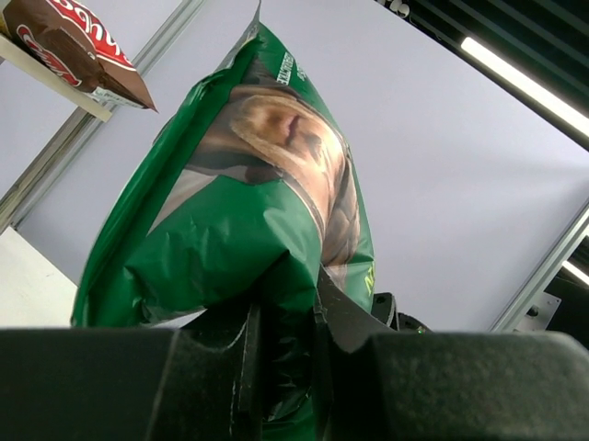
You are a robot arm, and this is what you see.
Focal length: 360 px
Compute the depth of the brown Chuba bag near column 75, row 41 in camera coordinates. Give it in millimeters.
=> The depth is 341 millimeters.
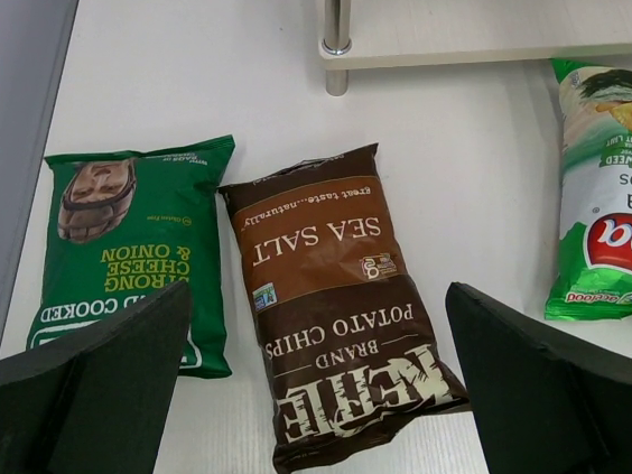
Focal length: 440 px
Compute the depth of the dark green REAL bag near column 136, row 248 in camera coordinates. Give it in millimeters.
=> The depth is 365 millimeters.
